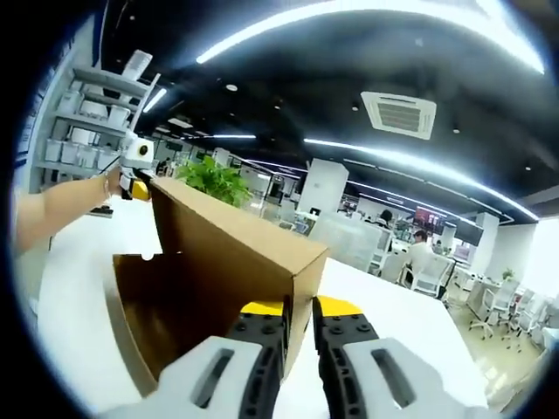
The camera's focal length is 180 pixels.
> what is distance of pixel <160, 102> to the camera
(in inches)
128.6 in
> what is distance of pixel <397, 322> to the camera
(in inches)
16.7 in
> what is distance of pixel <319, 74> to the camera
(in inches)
73.7 in
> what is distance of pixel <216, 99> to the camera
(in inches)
123.4 in
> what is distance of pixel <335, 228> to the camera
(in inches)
46.1 in
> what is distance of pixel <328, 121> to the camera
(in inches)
120.4 in
